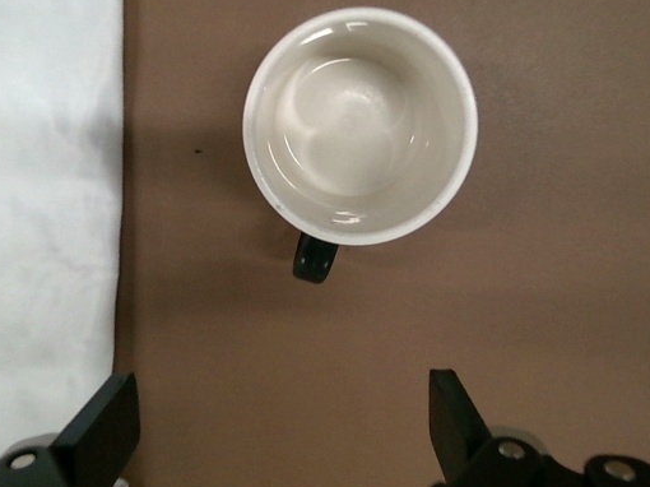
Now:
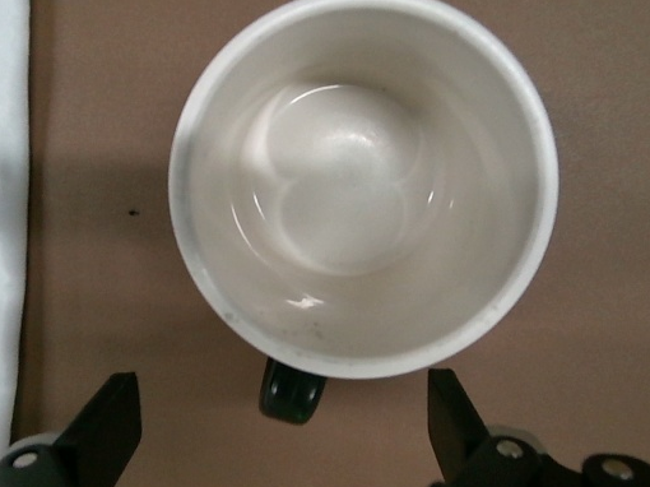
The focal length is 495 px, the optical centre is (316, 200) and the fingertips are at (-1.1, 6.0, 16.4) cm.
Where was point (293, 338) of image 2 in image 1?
[316, 222]
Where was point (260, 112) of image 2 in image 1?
[290, 78]
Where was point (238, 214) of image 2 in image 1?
[274, 152]
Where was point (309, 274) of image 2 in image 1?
[325, 195]
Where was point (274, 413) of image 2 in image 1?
[303, 276]
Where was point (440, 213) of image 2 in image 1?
[418, 151]
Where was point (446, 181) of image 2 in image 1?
[422, 128]
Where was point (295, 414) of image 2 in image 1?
[316, 275]
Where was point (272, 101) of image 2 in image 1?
[298, 70]
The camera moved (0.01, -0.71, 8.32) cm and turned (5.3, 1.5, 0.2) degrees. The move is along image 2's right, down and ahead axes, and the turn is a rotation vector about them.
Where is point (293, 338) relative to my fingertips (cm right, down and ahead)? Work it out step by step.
Match in image 1: (316, 222)
Lens distortion: small
With the camera's turn undone = (316, 222) rotated by (-5.3, -1.5, -0.2) degrees = (303, 268)
Shift in y = 268 - 338 = -70 px
Pixels from centre = 268 - 200 = 68 px
Depth = (focal length * move down - pixels from centre * move ahead) / shift = (495 * (-0.71) - 68 * 8.32) / (-70) = (-351.45 - 565.76) / (-70) = -917.21 / (-70) = 13.1 cm
Right of the camera = (x - centre x) * depth / focal length = (293 - 316) * 13.1 / 495 = -0.6 cm
Down from the camera = (y - centre y) * depth / focal length = (338 - 200) * 13.1 / 495 = 3.7 cm
Offset = (right, down, depth) - fingertips = (-0.6, 3.7, 13.1) - (-1.1, 6.0, 16.4) = (0.5, -2.3, -3.3) cm
Is that point where the fingertips would close? no
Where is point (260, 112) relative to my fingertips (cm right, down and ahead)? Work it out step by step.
Match in image 1: (290, 78)
Lens distortion: small
With the camera's turn undone = (290, 78) rotated by (-5.3, -1.5, -0.2) degrees = (277, 126)
Shift in x = 277 - 260 = 17 px
Pixels from centre = 277 - 316 = -39 px
Depth = (focal length * move right - pixels from centre * move ahead) / shift = (495 * 0.01 - (-39) * 8.32) / 17 = (4.95 - (-324.48)) / 17 = 329.43 / 17 = 19.4 cm
Right of the camera = (x - centre x) * depth / focal length = (260 - 316) * 19.4 / 495 = -2.2 cm
Down from the camera = (y - centre y) * depth / focal length = (112 - 200) * 19.4 / 495 = -3.4 cm
Offset = (right, down, depth) - fingertips = (-2.2, -3.4, 19.4) - (-1.1, 6.0, 16.4) = (-1.1, -9.4, 3.0) cm
Is that point where the fingertips would close? no
